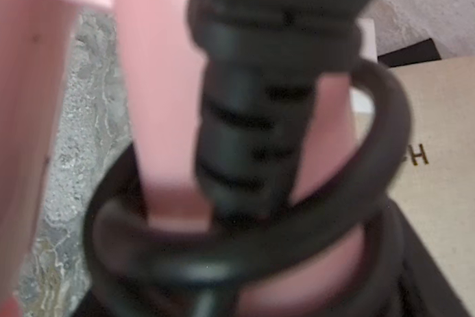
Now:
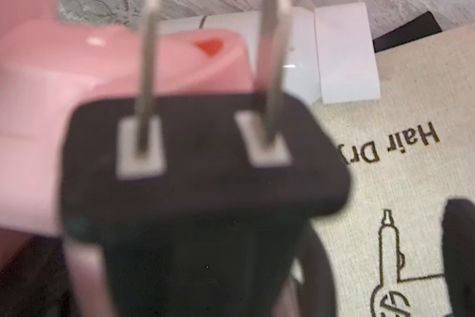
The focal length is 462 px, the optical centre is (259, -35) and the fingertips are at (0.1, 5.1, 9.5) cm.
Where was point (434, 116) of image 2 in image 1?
[426, 139]
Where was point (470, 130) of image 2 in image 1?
[459, 157]
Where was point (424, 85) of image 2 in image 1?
[420, 108]
